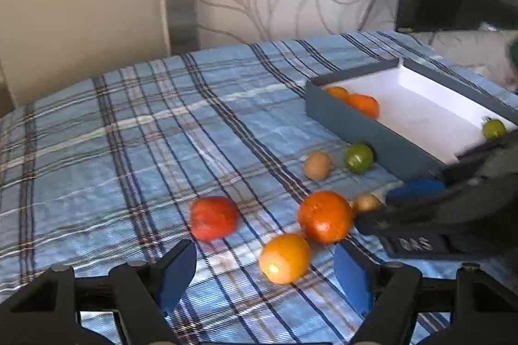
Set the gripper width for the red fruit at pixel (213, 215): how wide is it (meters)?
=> 0.034 m
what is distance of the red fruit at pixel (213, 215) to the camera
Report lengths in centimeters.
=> 23.7 cm
